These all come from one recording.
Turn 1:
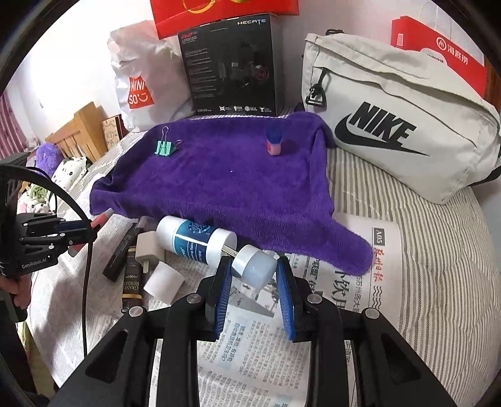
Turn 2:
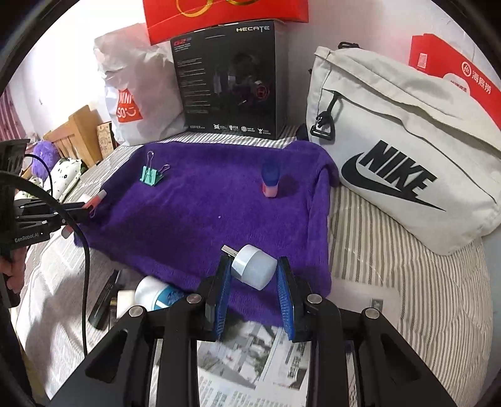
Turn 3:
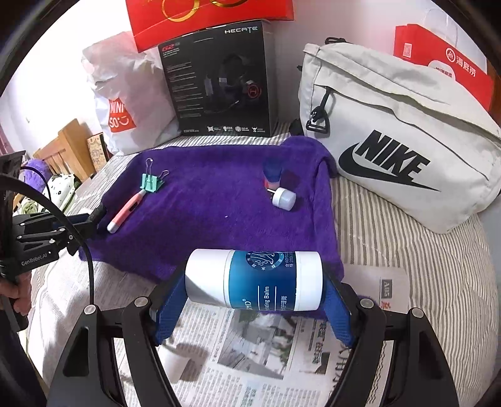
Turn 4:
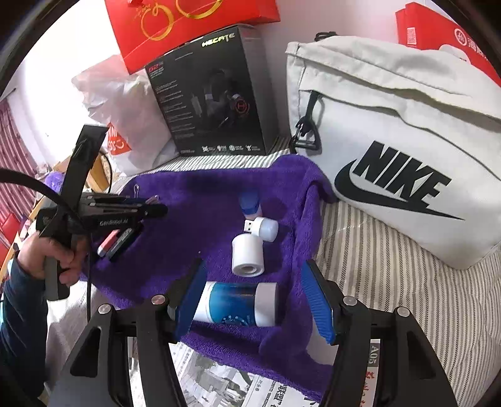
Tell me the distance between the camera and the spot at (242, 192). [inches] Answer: 10.1 inches
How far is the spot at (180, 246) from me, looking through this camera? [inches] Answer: 8.7 inches
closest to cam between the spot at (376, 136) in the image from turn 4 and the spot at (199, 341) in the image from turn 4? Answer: the spot at (199, 341) in the image from turn 4
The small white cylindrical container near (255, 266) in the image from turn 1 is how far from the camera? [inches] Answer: 4.4 inches
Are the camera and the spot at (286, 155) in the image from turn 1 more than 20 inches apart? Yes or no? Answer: no
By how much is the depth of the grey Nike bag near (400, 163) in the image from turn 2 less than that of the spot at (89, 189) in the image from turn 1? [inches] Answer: 5.0 inches
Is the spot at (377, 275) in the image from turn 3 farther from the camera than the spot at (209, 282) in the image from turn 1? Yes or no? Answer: yes
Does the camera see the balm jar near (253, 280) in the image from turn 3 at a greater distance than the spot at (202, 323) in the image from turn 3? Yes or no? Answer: no
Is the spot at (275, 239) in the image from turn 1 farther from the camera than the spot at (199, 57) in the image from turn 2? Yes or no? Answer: no
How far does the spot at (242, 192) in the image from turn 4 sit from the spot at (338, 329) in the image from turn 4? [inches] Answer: 8.5 inches
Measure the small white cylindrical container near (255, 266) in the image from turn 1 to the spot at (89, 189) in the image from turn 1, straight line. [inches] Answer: 15.6 inches
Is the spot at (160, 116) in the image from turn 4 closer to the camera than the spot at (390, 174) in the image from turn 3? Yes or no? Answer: no
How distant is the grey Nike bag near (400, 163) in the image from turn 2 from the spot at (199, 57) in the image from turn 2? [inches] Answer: 14.4 inches
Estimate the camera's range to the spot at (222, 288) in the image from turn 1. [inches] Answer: 3.3 inches
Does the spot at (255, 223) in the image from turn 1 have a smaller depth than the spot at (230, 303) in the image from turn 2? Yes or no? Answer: no
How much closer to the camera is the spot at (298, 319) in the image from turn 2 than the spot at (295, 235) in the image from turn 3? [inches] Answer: 5.7 inches
